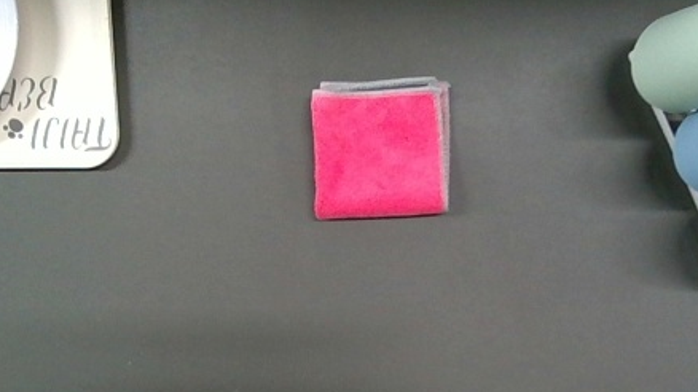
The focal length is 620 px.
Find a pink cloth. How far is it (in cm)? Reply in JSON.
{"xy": [381, 133], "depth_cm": 54.5}
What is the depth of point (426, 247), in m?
0.579
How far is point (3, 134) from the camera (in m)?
0.588
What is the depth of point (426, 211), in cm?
55.5
